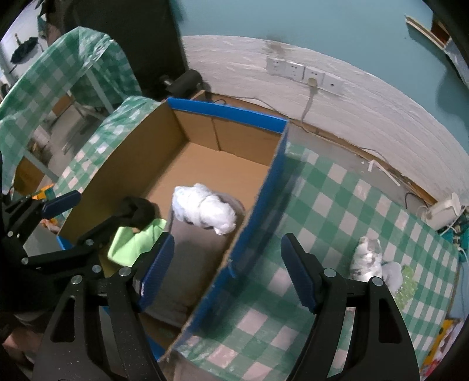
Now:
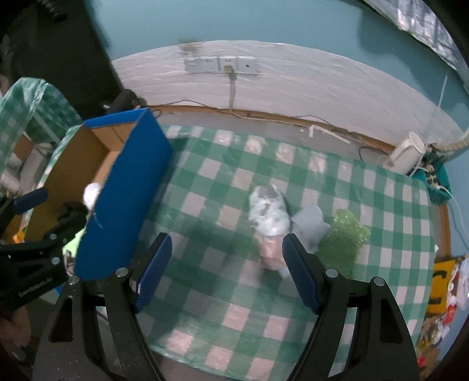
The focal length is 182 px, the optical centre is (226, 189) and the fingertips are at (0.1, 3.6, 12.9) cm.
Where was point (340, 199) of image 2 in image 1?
[407, 256]
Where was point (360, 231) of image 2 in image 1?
[412, 286]
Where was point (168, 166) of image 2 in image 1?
[276, 189]
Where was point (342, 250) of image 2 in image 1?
[400, 300]
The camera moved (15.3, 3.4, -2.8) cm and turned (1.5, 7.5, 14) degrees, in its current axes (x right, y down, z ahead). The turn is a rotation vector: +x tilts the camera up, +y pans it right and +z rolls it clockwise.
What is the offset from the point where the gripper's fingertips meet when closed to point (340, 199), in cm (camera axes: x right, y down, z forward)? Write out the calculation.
In image 1: (407, 256)
Lens distortion: too large to triangulate
Depth: about 27.3 cm
Right of the camera: about 19.9 cm
Down from the camera: about 1.6 cm
Offset = (right, down, depth) - fingertips = (19.9, 1.6, 27.3) - (0.1, 3.6, 12.9) = (19.8, -2.0, 14.4) cm
Is that point where the fingertips would close? no
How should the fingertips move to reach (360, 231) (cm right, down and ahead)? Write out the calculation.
In image 1: (412, 286)
Lens distortion: too large to triangulate
Depth: about 24.0 cm
Right of the camera: about 22.8 cm
Down from the camera: about 7.2 cm
Offset = (right, down, depth) - fingertips = (22.8, 7.2, 24.0) - (0.1, 3.6, 12.9) = (22.7, 3.6, 11.1) cm
Is that point where the fingertips would close? no
